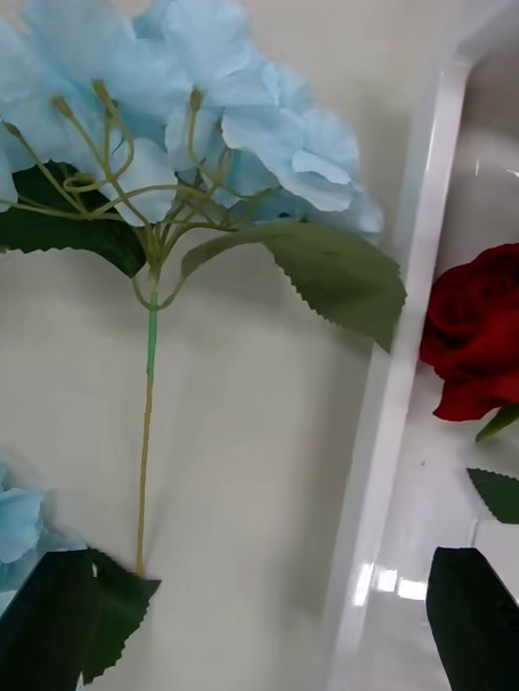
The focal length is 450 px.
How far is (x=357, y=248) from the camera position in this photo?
18.4 cm

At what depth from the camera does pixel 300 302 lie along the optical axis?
9.54 inches

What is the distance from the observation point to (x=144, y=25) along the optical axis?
0.157m

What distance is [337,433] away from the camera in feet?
0.816

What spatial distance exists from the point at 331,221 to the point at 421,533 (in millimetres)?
175

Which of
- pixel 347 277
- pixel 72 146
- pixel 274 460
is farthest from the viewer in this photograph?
pixel 274 460

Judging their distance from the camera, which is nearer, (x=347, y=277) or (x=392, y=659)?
(x=347, y=277)

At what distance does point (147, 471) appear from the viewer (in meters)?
0.254

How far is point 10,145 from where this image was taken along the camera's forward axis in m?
0.162

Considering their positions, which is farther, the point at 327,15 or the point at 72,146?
the point at 327,15

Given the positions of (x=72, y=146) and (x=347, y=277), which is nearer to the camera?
(x=72, y=146)

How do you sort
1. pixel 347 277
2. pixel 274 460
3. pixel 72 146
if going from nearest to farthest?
pixel 72 146 → pixel 347 277 → pixel 274 460

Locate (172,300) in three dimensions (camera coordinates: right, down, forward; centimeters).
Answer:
(-4.7, -2.5, 24.5)

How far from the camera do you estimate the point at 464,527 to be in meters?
0.245

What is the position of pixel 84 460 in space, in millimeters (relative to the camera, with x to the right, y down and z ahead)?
(-100, 66, 254)

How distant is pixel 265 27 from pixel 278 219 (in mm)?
108

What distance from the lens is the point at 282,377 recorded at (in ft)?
0.809

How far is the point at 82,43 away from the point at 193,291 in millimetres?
123

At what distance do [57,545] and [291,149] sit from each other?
0.247m

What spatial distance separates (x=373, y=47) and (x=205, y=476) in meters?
0.245

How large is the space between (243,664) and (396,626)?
0.092 metres

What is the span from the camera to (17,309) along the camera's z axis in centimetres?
24.7

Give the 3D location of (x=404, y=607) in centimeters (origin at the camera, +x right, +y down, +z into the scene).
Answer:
(8.1, 14.6, 25.1)
